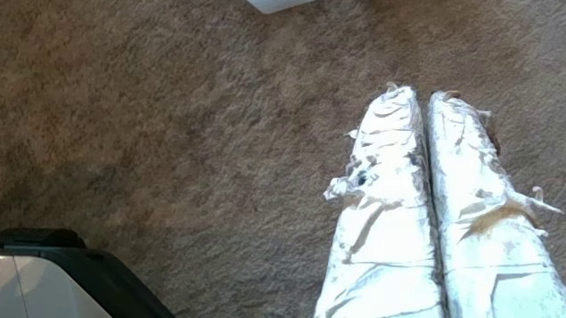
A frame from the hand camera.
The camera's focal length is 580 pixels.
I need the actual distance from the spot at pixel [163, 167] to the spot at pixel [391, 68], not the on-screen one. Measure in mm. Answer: I'd say 275 millimeters.
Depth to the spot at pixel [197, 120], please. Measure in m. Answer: It's roughly 0.656 meters from the lens.
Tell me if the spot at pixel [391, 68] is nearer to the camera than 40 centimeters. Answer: no
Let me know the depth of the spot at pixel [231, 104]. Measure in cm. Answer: Looks like 65.2 centimeters.
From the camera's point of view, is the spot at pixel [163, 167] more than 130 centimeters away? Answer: no
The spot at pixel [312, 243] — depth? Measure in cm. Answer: The camera is 62.5 centimeters from the spot at pixel [312, 243].
